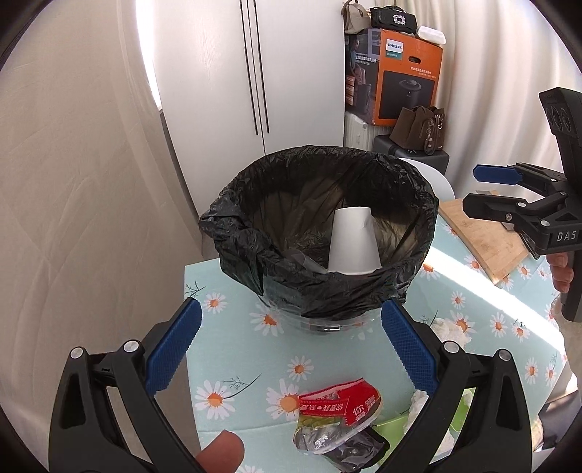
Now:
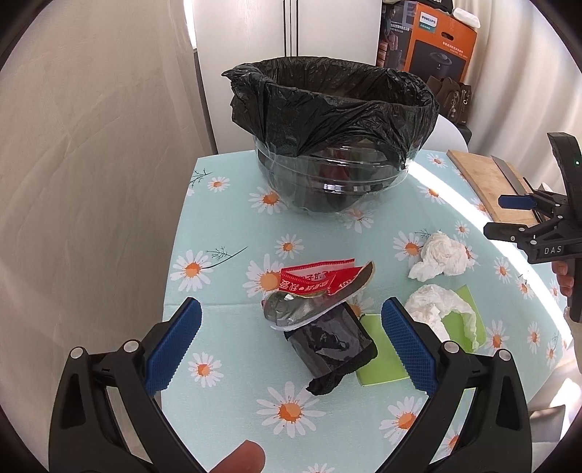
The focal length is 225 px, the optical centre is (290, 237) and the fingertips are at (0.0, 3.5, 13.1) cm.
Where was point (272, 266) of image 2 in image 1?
[288, 389]
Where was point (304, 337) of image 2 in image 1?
[331, 453]
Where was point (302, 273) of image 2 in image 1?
[317, 396]
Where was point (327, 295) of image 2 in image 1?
[345, 424]
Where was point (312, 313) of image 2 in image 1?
[334, 436]
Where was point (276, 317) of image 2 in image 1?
[305, 442]
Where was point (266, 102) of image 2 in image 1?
[260, 272]
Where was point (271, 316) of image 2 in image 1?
[302, 444]
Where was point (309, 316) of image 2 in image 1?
[333, 438]
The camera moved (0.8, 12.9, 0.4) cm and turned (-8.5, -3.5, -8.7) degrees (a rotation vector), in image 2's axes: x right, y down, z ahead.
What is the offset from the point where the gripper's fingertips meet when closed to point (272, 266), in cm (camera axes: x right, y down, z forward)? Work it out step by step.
In image 1: (288, 389)
Lens distortion: too large to triangulate
Depth: about 27.7 cm
Right of the camera = (x - centre x) * depth / focal length = (272 - 290) * 27.7 / 225 = -2.2 cm
Down from the camera = (y - centre y) * depth / focal length = (266 - 237) * 27.7 / 225 = 3.6 cm
Offset = (right, down, depth) - fingertips = (-2.2, 3.6, 27.7) - (0.0, 3.5, 13.1) = (-2.2, 0.1, 14.6) cm
Between the fingers? no
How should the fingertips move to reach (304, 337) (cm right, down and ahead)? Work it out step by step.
In image 1: (331, 453)
Lens distortion: too large to triangulate
Depth: about 18.4 cm
Right of the camera: about 1.2 cm
Down from the camera: about 8.8 cm
Offset = (right, down, depth) - fingertips = (1.2, 8.8, 18.4) - (0.0, 3.5, 13.1) = (1.2, 5.3, 5.3) cm
Between the fingers? no
